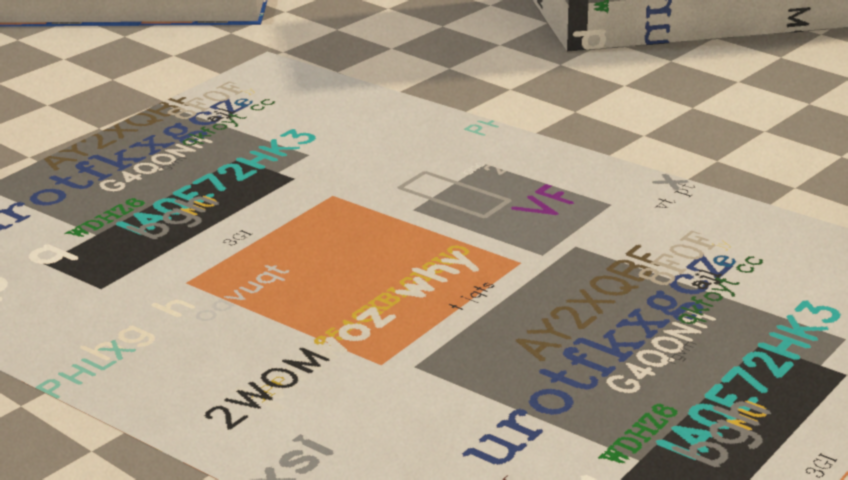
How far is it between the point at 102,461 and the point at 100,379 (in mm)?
37

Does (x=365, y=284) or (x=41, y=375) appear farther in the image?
(x=365, y=284)

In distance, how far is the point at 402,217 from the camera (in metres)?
0.52

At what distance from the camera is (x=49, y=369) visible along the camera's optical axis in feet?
1.48

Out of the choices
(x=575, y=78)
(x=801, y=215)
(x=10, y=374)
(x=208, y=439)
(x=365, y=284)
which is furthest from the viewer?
(x=575, y=78)

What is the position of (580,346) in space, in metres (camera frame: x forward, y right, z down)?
(0.456, 0.044, 0.030)

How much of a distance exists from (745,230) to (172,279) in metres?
0.18

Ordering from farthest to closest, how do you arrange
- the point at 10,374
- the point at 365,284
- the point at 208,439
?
the point at 365,284, the point at 10,374, the point at 208,439

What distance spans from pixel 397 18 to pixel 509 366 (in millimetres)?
259

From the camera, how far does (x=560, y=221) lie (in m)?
0.52

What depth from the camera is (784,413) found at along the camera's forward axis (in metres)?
0.43

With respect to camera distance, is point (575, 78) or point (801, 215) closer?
point (801, 215)

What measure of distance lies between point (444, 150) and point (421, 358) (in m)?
0.13

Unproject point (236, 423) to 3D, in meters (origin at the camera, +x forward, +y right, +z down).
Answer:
(0.427, -0.049, 0.048)

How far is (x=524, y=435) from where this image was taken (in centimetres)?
42.0

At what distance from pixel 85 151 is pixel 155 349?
0.13 meters

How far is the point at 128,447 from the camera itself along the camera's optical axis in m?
0.42

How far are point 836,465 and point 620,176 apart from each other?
16.2 cm

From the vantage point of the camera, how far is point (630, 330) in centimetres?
46.3

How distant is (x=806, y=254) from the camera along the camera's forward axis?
1.637 ft

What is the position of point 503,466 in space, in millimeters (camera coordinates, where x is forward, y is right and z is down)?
(409, 20, 57)

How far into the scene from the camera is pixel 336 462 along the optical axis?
0.41 meters
